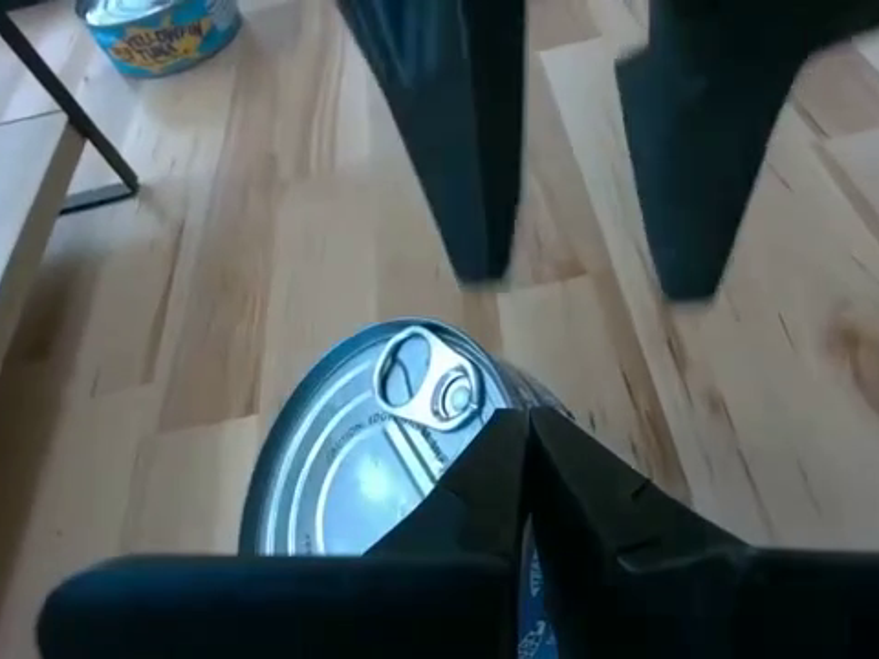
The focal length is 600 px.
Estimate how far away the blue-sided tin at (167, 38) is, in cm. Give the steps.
Physical size: about 7.4 cm
Edges: (94, 38), (233, 38)
Size in the image = 233 - 94 = 139 px
Distance from the camera = focal length * physical size / size in the image = 600 * 7.4 / 139 = 31.9 cm
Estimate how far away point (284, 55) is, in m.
0.34
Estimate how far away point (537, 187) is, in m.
0.24
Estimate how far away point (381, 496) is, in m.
0.13
